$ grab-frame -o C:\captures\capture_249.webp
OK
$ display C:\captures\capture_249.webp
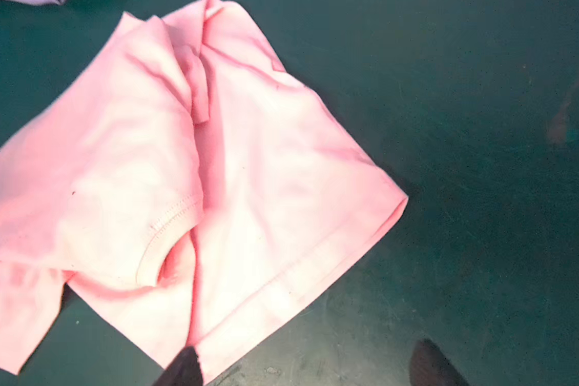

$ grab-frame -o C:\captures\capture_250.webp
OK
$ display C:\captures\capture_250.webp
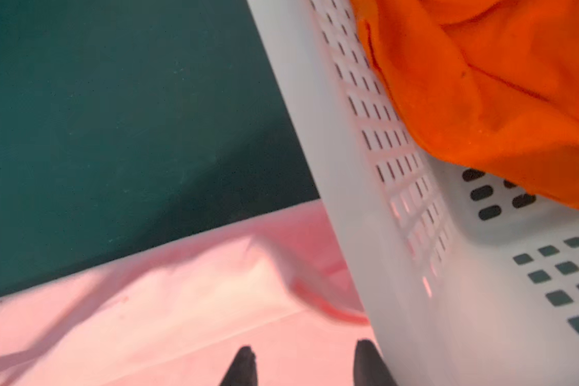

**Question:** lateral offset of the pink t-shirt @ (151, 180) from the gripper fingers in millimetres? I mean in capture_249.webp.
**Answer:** 113 mm to the left, roughly.

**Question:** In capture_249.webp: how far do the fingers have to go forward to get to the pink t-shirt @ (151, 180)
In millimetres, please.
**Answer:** Something like 184 mm.

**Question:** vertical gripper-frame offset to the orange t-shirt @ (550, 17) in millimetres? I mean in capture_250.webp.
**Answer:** About 79 mm up.

